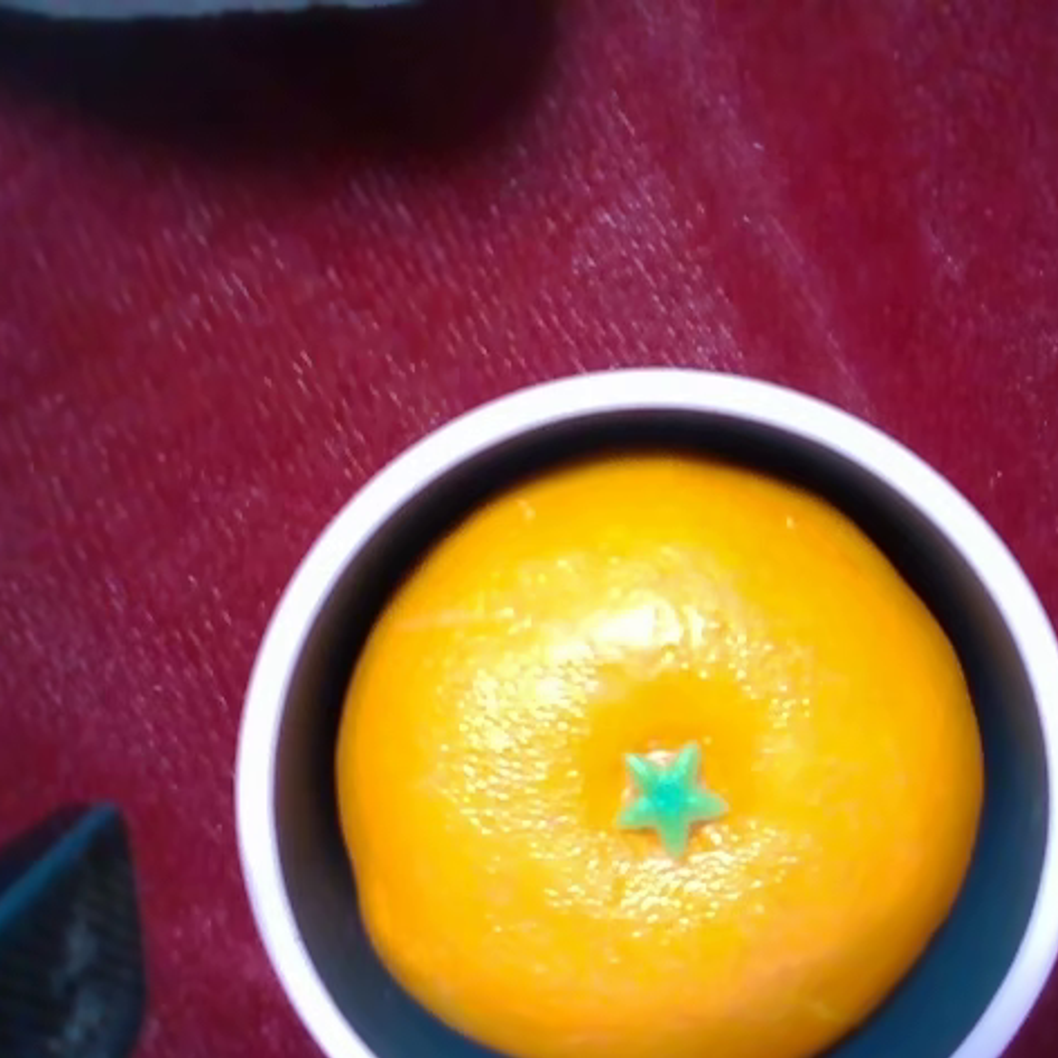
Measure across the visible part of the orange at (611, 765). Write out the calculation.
Actual size: about 7.0 cm
Opposite edges: (337, 765), (980, 765)
Apparent size = 980 - 337 = 643 px
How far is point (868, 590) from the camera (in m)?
0.146
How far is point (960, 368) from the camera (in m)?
0.193
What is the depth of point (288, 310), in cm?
19.8
